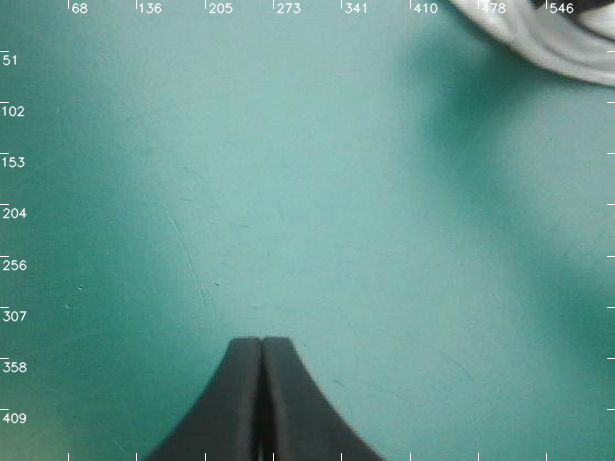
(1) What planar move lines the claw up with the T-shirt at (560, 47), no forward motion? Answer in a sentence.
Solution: Lining the jaws up with the T-shirt at (560, 47) requires a translation of 22.6 cm to the right and 5.7 cm up.
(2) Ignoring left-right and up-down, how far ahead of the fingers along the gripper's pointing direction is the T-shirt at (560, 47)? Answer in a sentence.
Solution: The approach-axis offset between the TCP and the T-shirt at (560, 47) is 32.9 cm.
